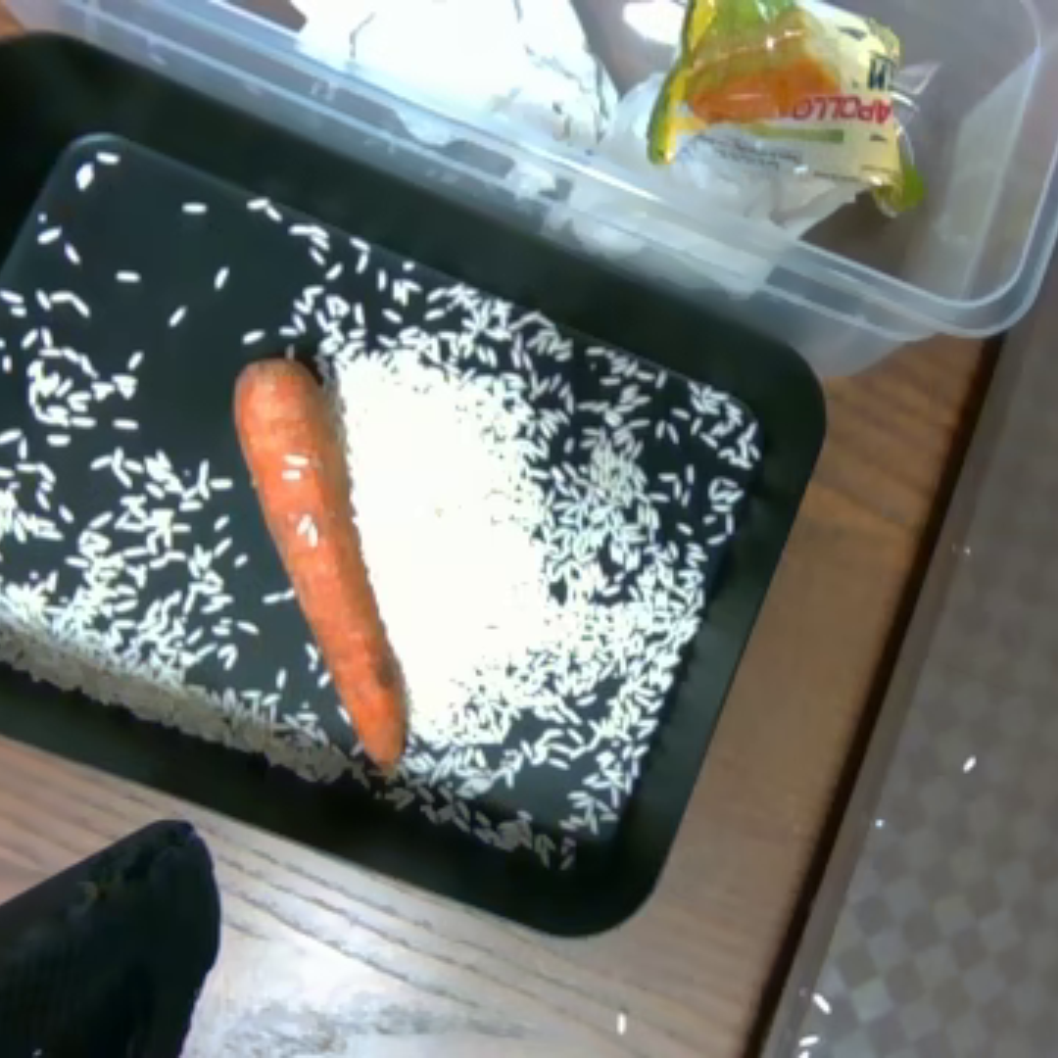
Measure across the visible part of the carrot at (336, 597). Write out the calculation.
Real size ≈ 13.0 cm
Endpoints: (269, 361), (387, 773)
Size in the image = sqrt((387 - 269)^2 + (773 - 361)^2) = 429 px
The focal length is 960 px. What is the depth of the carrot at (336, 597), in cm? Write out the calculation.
Distance from the camera = focal length * real size / size in the image = 960 * 13.0 / 429 = 29.1 cm
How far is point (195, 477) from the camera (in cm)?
30.3
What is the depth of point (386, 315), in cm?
31.6
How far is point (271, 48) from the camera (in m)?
0.238
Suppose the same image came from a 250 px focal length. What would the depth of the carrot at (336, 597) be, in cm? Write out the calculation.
Distance from the camera = focal length * real size / size in the image = 250 * 13.0 / 429 = 7.6 cm
